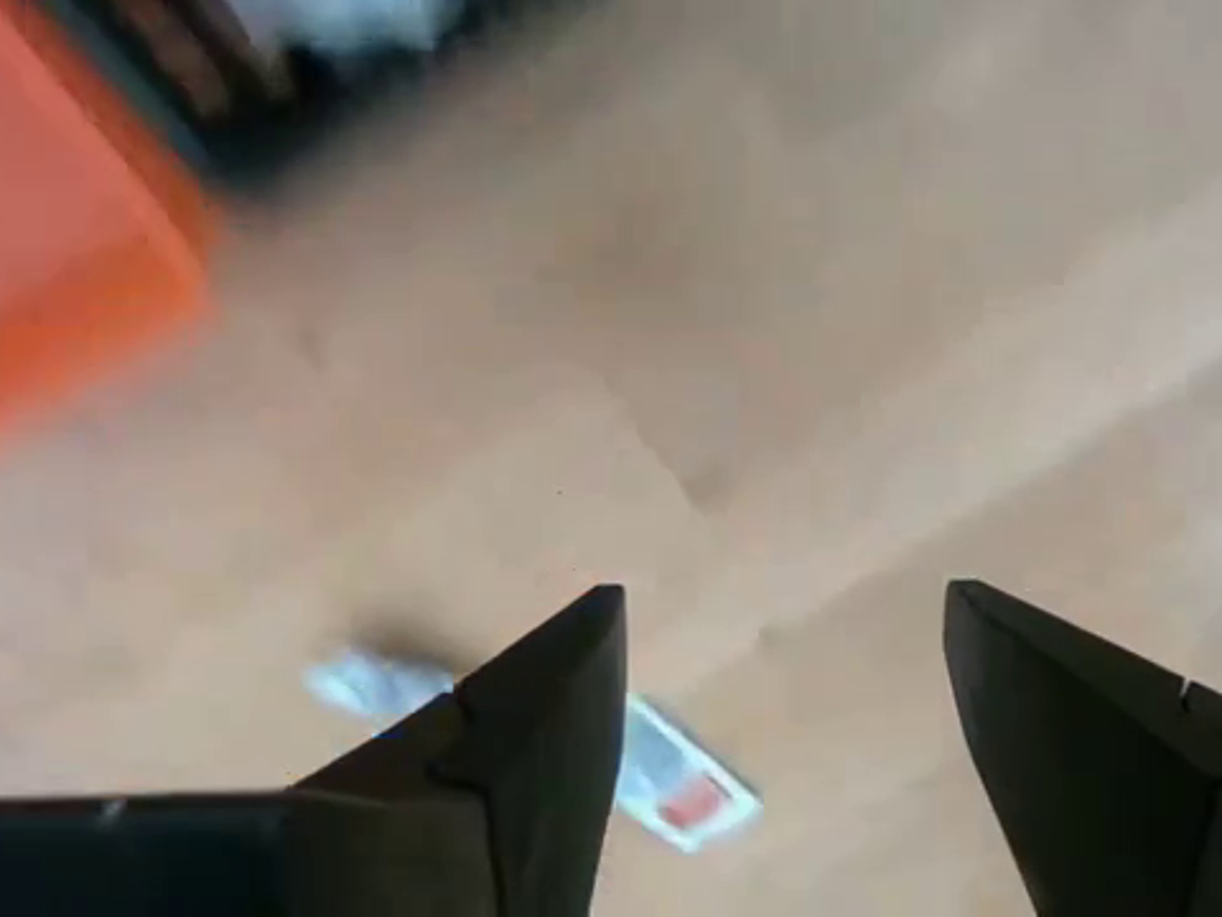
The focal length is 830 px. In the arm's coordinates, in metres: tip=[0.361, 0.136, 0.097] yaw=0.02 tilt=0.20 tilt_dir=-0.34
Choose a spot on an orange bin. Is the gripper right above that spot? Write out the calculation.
Orange bin: at (44, 207)
Going straight down, the gripper lands at: (671, 383)
Offset right in the picture ≈ -0.101 m
Offset up in the picture ≈ 0.048 m
Picture right, in the arm's axes = (cos(yaw), sin(yaw)) = (cos(0.02), sin(0.02)) = (1.000, 0.020)
Picture up, in the arm's axes = (-sin(yaw), cos(yaw)) = (-0.020, 1.000)
Move = offset right × picture right + offset up × picture up = -0.101 × (1.000, 0.020) + 0.048 × (-0.020, 1.000) = (-0.102, 0.046) m
Target = tip + move = (0.361, 0.136) + (-0.102, 0.046) = (0.259, 0.182) m
Distance to move = √((-0.102)² + 0.046²) = 0.112 m
Lined up (within 0.02 m)? 0.112 ≥ 0.02, so no
